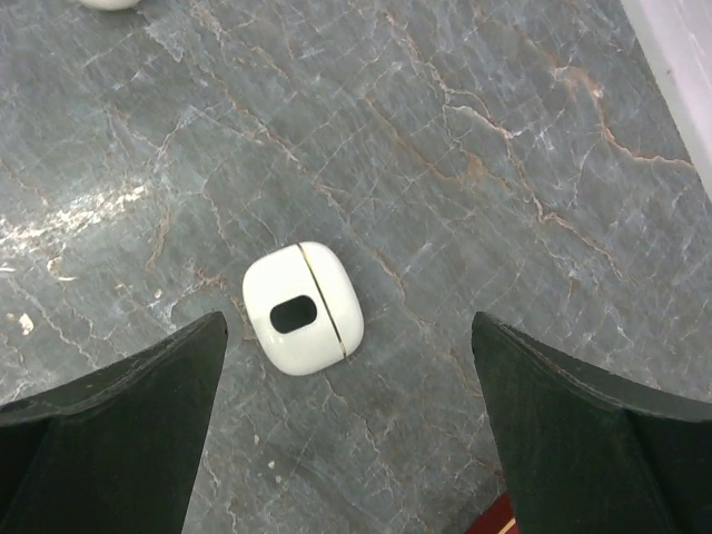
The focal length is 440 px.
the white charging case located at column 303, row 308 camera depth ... 7 inches
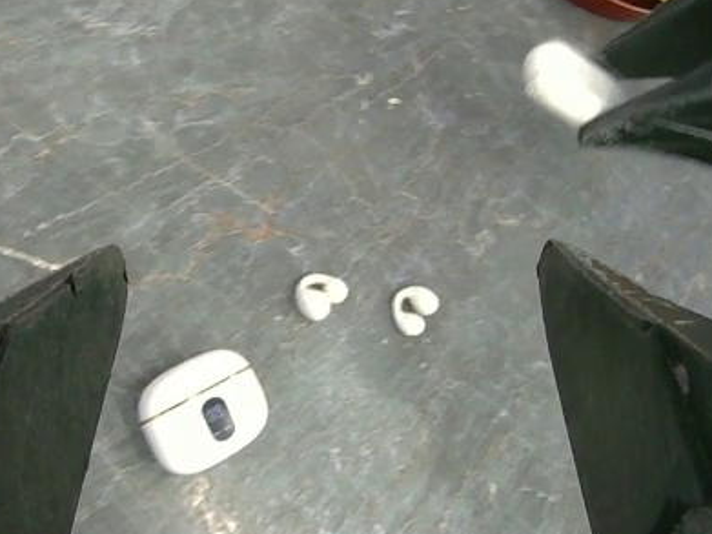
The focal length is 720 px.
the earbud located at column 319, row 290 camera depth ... 15 inches
